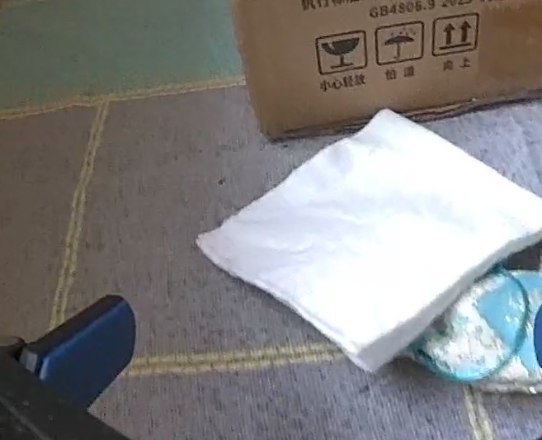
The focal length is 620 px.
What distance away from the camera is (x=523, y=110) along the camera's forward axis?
265 millimetres

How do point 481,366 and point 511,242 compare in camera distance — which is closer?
point 481,366

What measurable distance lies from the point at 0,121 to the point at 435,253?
247 mm

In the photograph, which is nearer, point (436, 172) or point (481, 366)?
point (481, 366)

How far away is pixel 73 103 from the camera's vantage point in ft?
1.028

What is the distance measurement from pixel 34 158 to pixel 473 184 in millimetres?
207

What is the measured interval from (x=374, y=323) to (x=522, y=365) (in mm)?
45

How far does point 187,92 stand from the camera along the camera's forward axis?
1.004 ft

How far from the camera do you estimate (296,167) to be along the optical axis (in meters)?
0.249

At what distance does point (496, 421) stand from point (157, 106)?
0.700 feet

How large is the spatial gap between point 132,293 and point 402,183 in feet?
0.371

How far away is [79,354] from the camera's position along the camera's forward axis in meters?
0.115

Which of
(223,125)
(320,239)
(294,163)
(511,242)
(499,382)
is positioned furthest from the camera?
(223,125)

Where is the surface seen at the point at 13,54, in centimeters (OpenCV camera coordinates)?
(-16.5, -10.0, 35.6)

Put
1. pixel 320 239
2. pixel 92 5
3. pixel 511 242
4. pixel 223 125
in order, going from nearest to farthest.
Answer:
pixel 511 242
pixel 320 239
pixel 223 125
pixel 92 5

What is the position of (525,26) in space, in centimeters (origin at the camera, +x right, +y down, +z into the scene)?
(10.7, -8.1, 23.5)

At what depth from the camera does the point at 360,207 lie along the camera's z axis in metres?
0.226

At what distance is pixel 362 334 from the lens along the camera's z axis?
0.170 m

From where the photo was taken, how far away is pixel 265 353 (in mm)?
209

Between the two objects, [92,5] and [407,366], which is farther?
[92,5]

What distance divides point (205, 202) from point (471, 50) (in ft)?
0.425

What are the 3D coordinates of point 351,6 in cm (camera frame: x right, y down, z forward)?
(3.0, -8.1, 22.2)

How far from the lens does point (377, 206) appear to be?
0.225 meters
